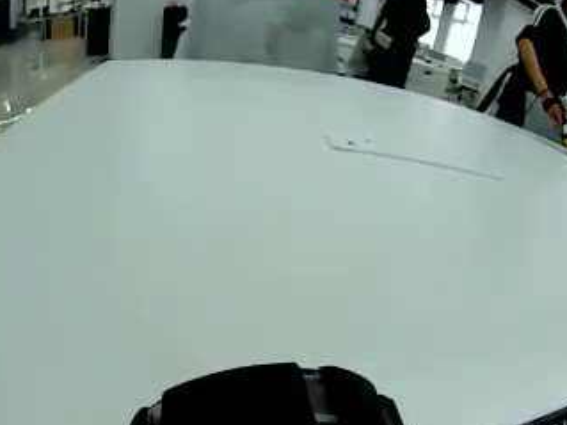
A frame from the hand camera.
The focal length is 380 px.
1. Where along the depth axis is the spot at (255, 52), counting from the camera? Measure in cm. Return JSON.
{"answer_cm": 99.7}
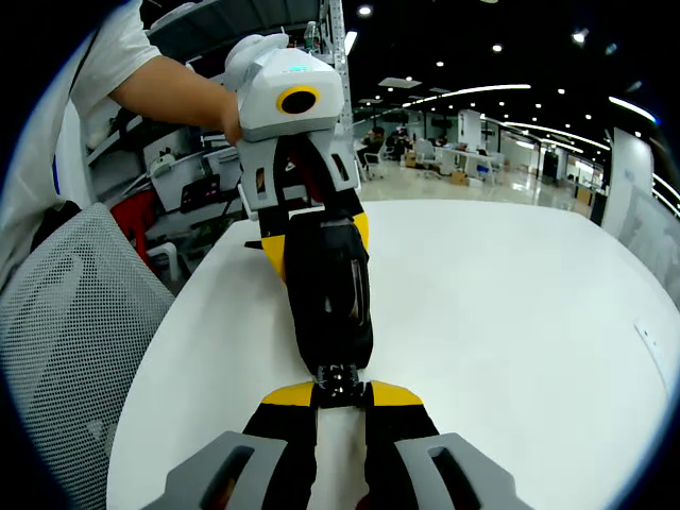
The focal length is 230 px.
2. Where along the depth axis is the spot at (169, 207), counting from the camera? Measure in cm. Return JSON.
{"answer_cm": 99.6}
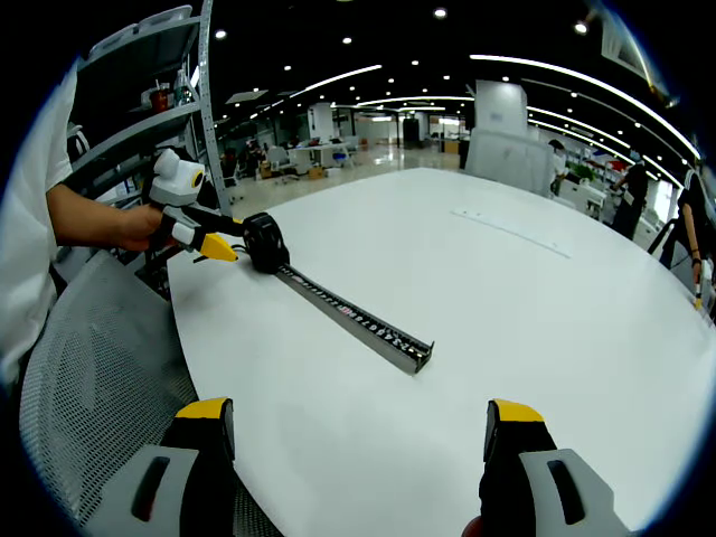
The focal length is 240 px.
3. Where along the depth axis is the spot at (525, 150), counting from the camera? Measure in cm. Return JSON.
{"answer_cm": 75.2}
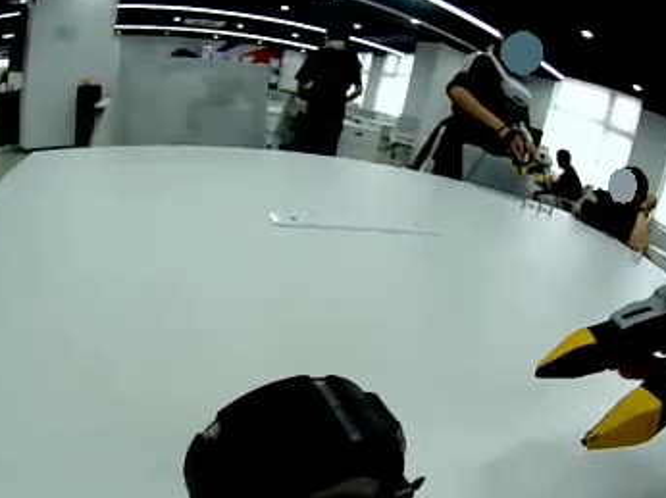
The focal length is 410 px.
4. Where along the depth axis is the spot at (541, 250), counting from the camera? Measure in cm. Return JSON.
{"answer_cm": 81.5}
